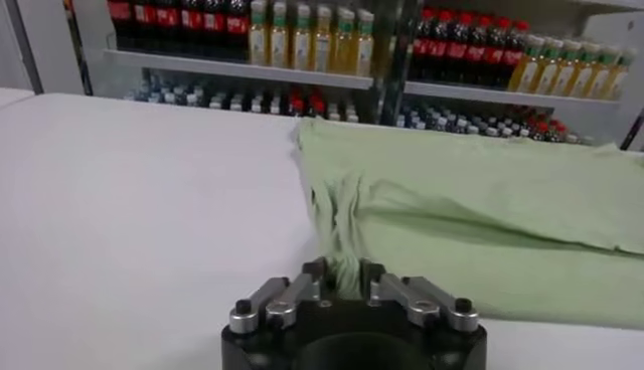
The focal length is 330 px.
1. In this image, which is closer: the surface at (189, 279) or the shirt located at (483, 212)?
The surface at (189, 279).
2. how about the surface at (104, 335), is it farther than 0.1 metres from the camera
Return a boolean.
True
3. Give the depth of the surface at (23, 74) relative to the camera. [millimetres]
1675 millimetres.
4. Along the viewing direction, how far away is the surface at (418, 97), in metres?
1.429 metres.
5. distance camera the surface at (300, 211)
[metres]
0.301 metres.
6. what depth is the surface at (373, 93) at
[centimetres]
115.5 centimetres.
